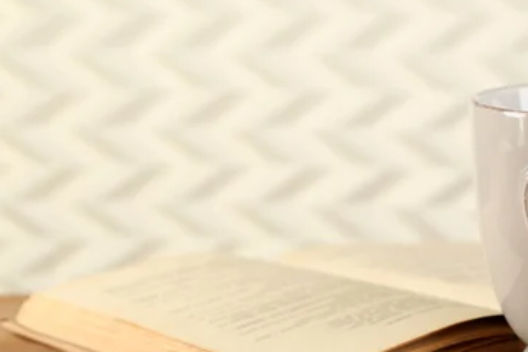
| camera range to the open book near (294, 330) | 67.2 cm |
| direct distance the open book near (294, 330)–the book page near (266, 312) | 2.9 cm |
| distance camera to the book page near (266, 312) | 69.8 cm |
